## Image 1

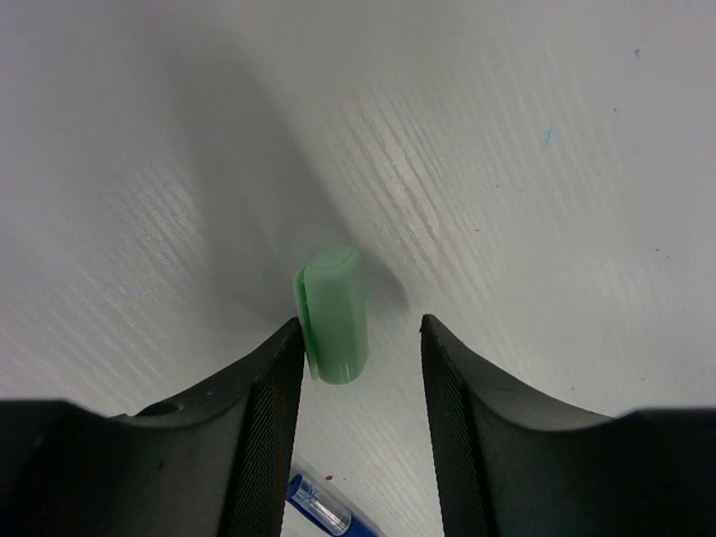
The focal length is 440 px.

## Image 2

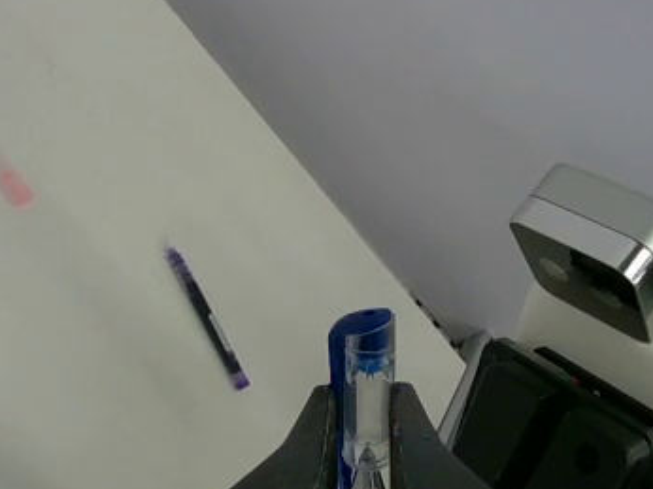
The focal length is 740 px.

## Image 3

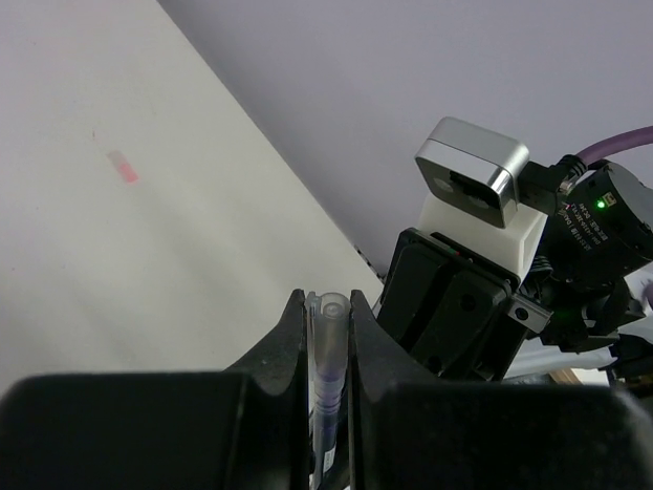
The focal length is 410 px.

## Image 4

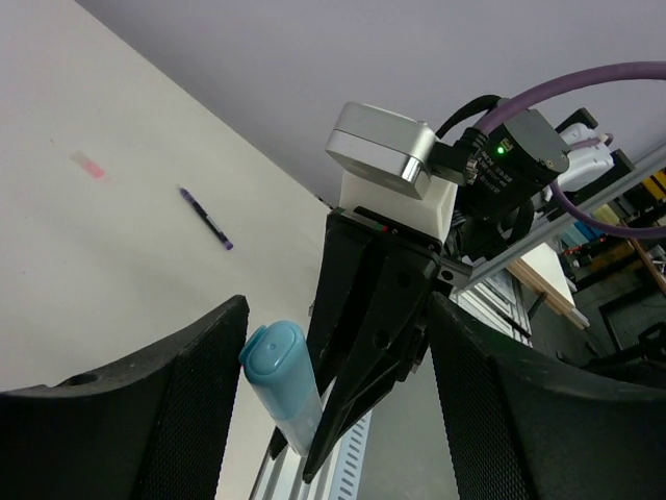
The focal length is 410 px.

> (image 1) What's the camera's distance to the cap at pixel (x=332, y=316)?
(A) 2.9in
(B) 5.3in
(B)
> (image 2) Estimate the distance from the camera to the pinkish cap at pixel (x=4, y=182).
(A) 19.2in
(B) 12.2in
(A)
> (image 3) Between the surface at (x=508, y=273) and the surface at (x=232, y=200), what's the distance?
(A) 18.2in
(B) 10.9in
(A)
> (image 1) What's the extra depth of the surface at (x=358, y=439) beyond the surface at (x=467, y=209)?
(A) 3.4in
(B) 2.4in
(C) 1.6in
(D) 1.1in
(D)
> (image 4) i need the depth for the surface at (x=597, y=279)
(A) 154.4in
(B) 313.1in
(A)
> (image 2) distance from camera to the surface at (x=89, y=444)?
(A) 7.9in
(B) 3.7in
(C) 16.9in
(C)
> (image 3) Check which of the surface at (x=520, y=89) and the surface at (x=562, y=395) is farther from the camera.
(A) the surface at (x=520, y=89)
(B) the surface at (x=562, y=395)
(A)
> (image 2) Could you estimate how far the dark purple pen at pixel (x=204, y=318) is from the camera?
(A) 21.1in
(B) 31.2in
(A)
